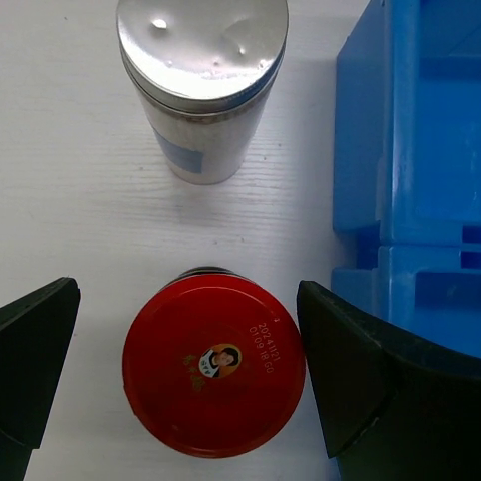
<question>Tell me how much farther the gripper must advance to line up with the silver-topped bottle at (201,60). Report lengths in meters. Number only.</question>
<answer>0.045</answer>
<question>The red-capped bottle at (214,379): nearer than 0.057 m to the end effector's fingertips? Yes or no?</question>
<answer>Yes.</answer>
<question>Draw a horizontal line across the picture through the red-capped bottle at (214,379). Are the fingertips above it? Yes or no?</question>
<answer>Yes.</answer>
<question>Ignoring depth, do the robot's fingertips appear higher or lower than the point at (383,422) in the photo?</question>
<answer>Higher.</answer>
